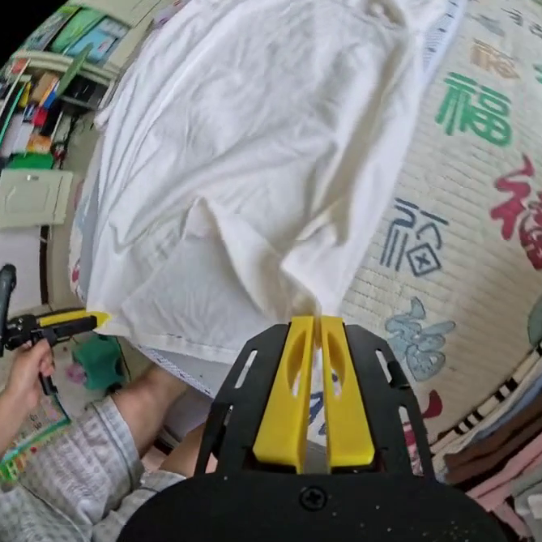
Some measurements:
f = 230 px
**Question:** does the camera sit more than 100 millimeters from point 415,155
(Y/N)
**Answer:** Y

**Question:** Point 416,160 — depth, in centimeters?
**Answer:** 22.9 centimeters

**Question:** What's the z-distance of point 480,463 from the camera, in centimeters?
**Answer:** 14.3 centimeters

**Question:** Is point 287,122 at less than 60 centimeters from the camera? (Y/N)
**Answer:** Y

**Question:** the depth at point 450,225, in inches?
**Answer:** 8.5 inches

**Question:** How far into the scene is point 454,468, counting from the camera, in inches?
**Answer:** 6.8 inches

